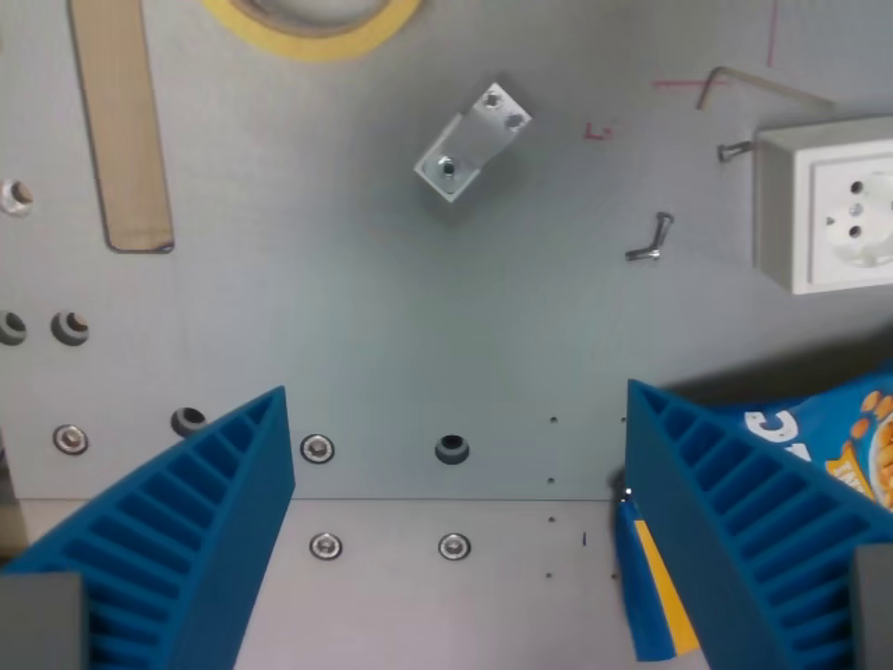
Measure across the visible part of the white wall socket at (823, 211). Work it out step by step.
Physical size ≈ 7.4 cm
Opposite edges: (823, 123), (823, 292)
Size in the image = 292 − 123 = 169 px
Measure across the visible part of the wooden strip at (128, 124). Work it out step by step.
Physical size ≈ 3.1 cm
Opposite edges: (89, 130), (158, 120)
Size in the image = √((158 − 89)² + (130 − 120)²) = 70 px
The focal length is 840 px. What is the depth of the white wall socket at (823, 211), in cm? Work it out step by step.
Distance from the camera = focal length × physical size / size in the image = 840 × 7.4 / 169 = 36.8 cm
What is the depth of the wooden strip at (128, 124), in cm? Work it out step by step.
Distance from the camera = focal length × physical size / size in the image = 840 × 3.1 / 70 = 37.2 cm
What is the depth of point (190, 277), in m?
0.41
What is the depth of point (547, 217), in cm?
39.3
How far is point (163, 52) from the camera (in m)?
0.36
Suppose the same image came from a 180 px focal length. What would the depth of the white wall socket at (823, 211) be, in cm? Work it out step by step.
Distance from the camera = focal length × physical size / size in the image = 180 × 7.4 / 169 = 7.9 cm
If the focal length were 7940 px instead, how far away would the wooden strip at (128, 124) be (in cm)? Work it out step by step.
Distance from the camera = focal length × physical size / size in the image = 7940 × 3.1 / 70 = 351.6 cm
